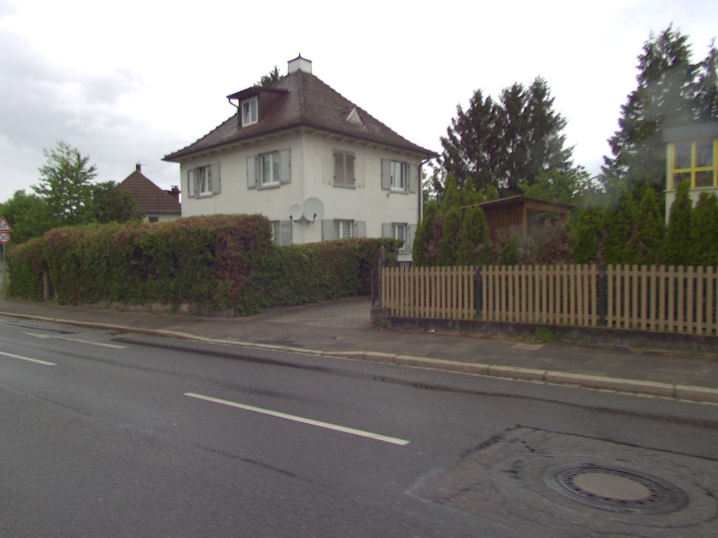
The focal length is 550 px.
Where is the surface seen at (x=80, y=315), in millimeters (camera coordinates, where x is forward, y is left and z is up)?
(16519, 8850, -1463)

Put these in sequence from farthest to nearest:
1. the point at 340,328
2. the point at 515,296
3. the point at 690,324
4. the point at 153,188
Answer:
the point at 153,188 → the point at 340,328 → the point at 515,296 → the point at 690,324

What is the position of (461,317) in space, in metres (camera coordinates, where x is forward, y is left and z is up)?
(10.71, -1.90, -0.89)

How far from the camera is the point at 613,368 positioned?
7.51 m

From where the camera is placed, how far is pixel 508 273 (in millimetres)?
9948

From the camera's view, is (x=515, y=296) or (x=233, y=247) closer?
(x=515, y=296)

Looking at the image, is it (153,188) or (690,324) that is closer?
(690,324)

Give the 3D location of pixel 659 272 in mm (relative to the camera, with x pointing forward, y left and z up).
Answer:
(8730, -4399, -43)

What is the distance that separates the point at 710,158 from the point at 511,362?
2144cm

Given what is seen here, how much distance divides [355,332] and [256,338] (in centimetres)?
199

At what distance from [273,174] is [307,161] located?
1.93 meters

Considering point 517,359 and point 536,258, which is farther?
point 536,258

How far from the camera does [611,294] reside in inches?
372

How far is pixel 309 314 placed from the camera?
559 inches

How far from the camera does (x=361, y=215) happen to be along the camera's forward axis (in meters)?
22.8

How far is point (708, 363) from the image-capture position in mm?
7854

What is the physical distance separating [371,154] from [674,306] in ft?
52.6

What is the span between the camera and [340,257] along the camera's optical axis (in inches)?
674

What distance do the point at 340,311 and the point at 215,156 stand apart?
12102 millimetres

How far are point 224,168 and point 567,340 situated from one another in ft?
57.0

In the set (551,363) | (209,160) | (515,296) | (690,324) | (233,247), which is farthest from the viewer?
(209,160)

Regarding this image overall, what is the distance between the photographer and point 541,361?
7989mm

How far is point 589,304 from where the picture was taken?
926 cm
